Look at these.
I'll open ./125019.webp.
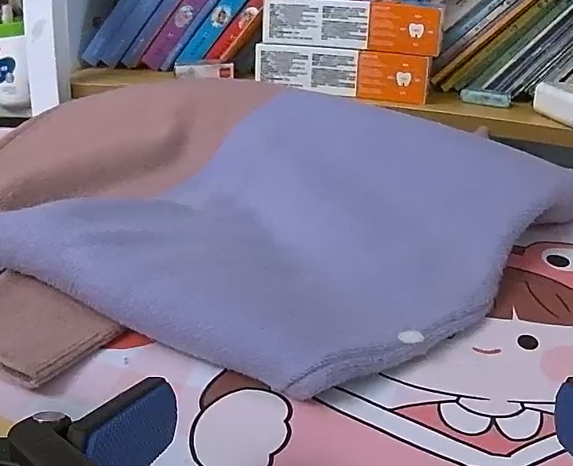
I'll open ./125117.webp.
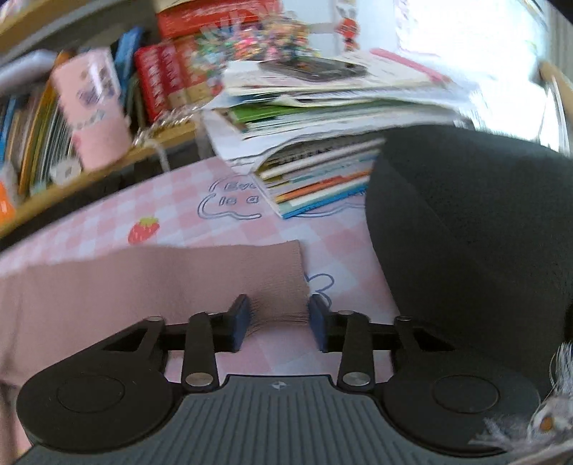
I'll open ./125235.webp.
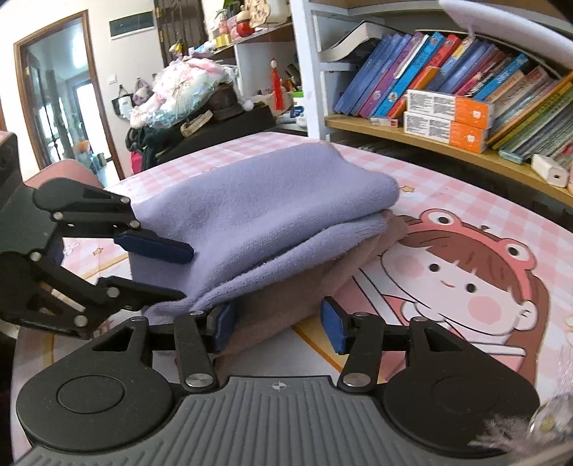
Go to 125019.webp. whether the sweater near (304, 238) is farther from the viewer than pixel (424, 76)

no

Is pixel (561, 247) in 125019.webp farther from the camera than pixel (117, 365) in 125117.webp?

yes

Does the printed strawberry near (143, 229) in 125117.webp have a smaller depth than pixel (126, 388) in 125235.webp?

no

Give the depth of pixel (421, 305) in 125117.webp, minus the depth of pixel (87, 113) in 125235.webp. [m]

-2.221 metres

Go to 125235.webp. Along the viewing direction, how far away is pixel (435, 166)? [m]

about 0.413 metres

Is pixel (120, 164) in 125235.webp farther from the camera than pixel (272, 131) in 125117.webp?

yes

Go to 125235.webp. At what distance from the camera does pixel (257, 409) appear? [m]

about 0.045 metres

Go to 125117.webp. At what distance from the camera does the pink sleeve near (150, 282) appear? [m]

about 0.188 metres

